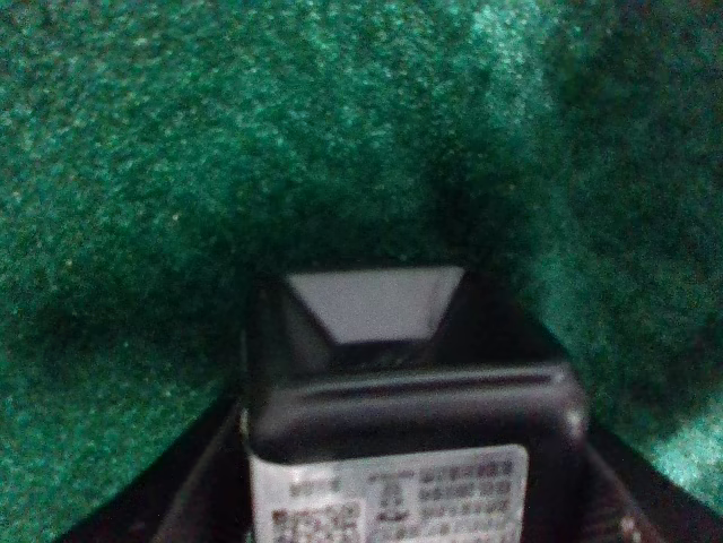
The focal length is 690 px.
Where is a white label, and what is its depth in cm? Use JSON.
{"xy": [390, 498], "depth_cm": 8.1}
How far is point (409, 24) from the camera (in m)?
0.102
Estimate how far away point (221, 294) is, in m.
0.114
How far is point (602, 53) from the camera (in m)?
0.109
